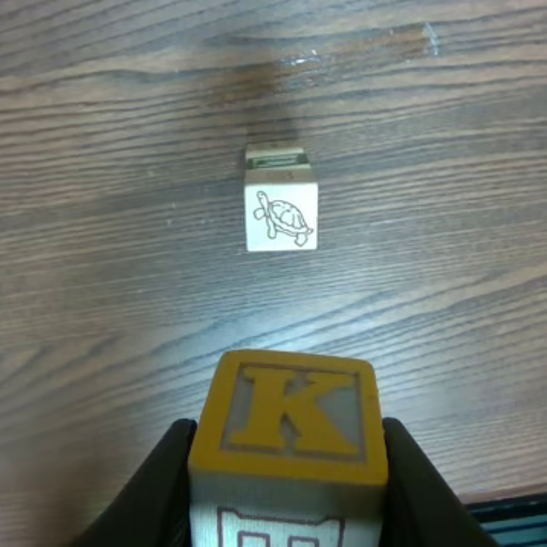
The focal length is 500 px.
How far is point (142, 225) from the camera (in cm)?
30.0
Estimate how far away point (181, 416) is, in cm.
35.8
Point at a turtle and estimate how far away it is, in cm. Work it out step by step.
Position in the image: (280, 213)
Edge pixels: (255, 209), (309, 233)
Size in the image = sqrt((309 - 255)**2 + (233 - 209)**2) = 59 px
Real size ~ 2.4 cm
Distance from the camera = focal length * real size / size in the image = 500 * 2.4 / 59 = 20.3 cm
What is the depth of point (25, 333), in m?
0.33
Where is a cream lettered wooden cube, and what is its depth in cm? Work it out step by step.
Position in the image: (288, 465)
Edge pixels: (191, 449), (384, 449)
Size in the image = 384 - 191 = 193 px
Real size ~ 3.0 cm
Distance from the camera = focal length * real size / size in the image = 500 * 3.0 / 193 = 7.8 cm
